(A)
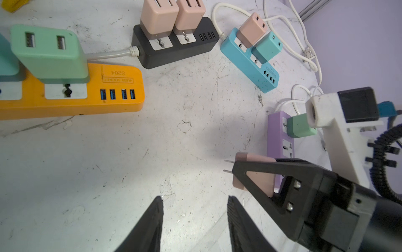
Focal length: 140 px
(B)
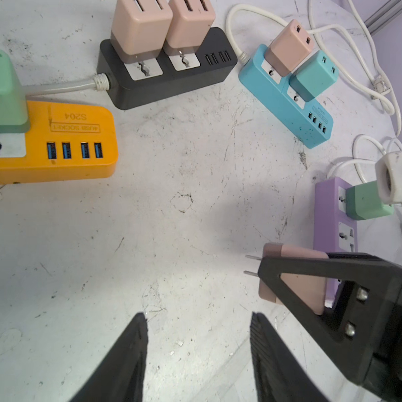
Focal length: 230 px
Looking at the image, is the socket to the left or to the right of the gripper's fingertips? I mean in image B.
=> right
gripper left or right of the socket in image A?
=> left
